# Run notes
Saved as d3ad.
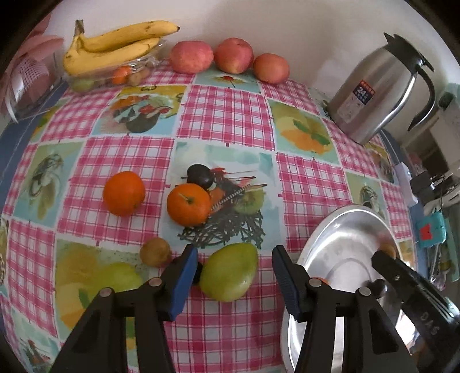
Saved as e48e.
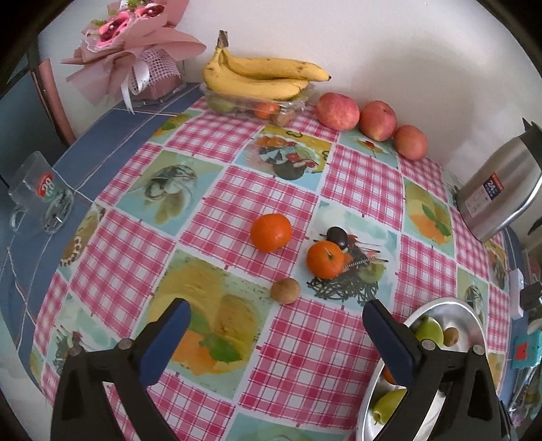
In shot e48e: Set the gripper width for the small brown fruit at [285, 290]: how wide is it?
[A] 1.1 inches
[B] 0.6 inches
A
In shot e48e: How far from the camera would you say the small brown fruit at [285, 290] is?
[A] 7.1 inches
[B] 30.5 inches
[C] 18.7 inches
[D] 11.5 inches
A
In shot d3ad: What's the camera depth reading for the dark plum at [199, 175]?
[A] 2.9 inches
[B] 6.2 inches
B
